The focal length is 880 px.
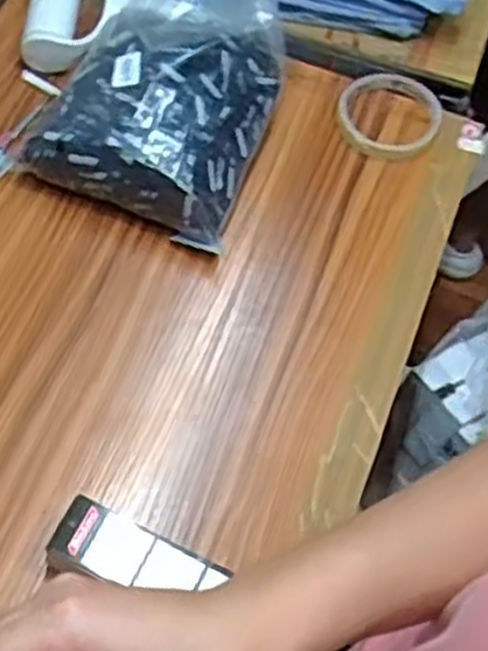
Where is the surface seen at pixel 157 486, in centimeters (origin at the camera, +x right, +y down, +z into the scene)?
(-5.8, 10.7, 57.6)

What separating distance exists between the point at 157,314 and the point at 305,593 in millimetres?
332

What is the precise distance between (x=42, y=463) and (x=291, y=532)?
0.555 feet

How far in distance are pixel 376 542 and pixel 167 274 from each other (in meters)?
0.352

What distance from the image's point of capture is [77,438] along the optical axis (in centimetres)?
58.3

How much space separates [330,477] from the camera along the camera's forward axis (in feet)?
1.973

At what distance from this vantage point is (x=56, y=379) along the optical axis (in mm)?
602

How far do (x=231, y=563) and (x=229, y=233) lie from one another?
26.5 centimetres

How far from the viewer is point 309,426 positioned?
2.032 feet

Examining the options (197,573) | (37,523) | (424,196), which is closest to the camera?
(197,573)

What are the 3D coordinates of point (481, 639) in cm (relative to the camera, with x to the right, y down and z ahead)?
(7.4, 10.1, 29.3)

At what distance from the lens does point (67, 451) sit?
579 mm

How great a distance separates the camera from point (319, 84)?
2.582 feet

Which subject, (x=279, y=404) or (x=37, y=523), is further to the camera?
(x=279, y=404)

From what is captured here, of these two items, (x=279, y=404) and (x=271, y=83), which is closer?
(x=279, y=404)

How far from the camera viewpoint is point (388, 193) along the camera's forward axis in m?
0.754

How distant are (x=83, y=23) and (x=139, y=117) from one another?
0.532 feet

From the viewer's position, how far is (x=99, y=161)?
648 millimetres

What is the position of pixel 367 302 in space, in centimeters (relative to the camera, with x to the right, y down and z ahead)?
(9.3, -1.8, 70.8)

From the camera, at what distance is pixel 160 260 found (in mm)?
680

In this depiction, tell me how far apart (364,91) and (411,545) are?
0.527 m

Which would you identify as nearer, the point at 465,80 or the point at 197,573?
the point at 197,573

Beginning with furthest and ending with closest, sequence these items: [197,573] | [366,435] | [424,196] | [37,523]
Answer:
1. [424,196]
2. [366,435]
3. [37,523]
4. [197,573]
